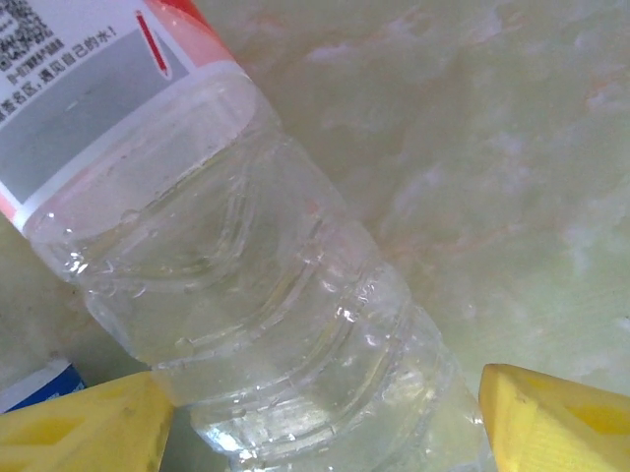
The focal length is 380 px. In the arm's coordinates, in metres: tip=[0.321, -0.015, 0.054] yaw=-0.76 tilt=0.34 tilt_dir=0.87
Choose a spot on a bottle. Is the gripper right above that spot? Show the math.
Bottle: at (309, 324)
Going straight down, the gripper lands at: (324, 386)
Gap right in the image: about -0.003 m
Gap up in the image: about 0.018 m
Image right, in the arm's axes = (cos(yaw), sin(yaw)) = (cos(-0.76), sin(-0.76)) = (0.725, -0.689)
Image up, in the arm's axes = (-sin(yaw), cos(yaw)) = (0.689, 0.725)
Move = gap right * image right + gap up * image up = -0.003 * (0.725, -0.689) + 0.018 * (0.689, 0.725) = (0.010, 0.015) m
New position = tip + move = (0.321, -0.015) + (0.010, 0.015) = (0.331, 0.000) m
Length of the move = sqrt(0.010^2 + 0.015^2) = 0.018 m
Lined up (within 0.02 m)? 0.018 < 0.02, so yes
